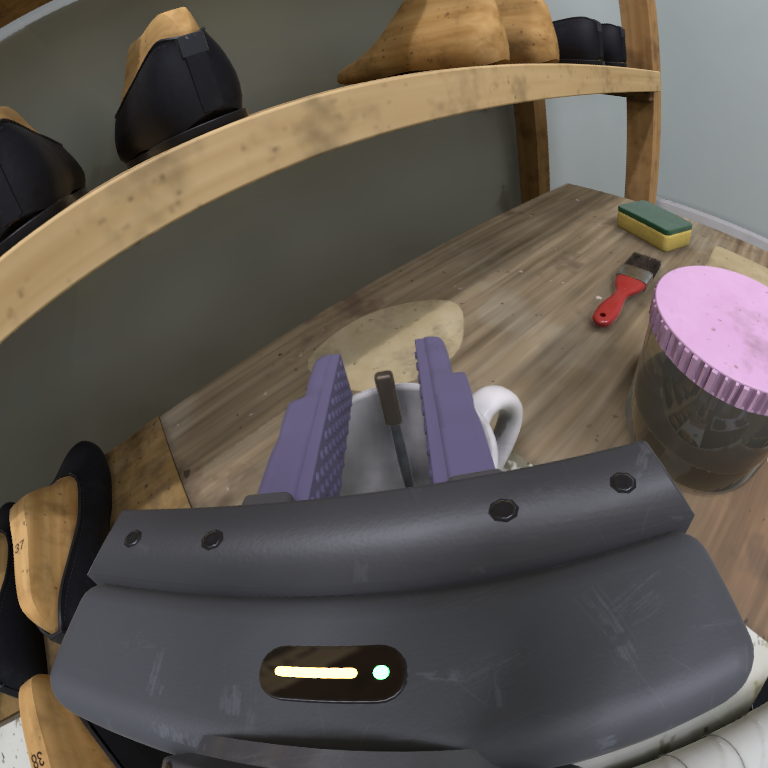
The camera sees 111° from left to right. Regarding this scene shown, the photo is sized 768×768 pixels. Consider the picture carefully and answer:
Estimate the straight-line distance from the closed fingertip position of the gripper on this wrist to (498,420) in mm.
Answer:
85

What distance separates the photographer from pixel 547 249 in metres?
0.440

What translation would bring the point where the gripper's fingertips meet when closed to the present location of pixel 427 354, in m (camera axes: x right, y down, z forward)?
(0.015, -0.004, -0.021)

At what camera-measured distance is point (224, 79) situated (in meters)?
0.163

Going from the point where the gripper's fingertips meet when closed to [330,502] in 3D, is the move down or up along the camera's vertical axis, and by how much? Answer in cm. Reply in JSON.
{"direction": "down", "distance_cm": 2.7}

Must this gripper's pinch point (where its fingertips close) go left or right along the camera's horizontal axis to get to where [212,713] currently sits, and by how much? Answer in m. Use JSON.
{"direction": "left", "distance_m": 0.021}

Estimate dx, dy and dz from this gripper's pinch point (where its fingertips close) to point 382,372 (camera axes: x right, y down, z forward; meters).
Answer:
(0.000, 0.001, 0.015)

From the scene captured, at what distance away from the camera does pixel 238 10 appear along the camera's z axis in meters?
0.313

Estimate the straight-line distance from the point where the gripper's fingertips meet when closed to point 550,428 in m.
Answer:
0.167

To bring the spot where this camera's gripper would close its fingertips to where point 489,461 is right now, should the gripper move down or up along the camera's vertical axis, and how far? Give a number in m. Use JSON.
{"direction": "down", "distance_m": 0.023}

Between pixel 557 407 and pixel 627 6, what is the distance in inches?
24.95

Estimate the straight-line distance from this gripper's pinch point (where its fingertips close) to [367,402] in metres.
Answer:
0.031

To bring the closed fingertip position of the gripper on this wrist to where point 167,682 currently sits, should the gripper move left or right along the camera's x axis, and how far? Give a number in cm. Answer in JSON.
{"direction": "left", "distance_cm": 3.0}

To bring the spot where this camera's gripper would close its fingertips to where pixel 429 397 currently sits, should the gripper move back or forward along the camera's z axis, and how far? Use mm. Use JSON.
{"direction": "back", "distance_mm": 41}

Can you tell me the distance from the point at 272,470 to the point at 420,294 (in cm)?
34.9

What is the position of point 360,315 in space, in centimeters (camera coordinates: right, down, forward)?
(-2.5, -7.2, 41.2)

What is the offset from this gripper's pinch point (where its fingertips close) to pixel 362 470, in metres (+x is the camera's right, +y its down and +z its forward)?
(-0.011, 0.051, 0.050)

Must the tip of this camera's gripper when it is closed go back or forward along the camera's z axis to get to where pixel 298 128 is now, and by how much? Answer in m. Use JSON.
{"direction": "forward", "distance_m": 0.021}

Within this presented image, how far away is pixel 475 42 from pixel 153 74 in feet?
0.841

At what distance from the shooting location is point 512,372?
31.0 cm
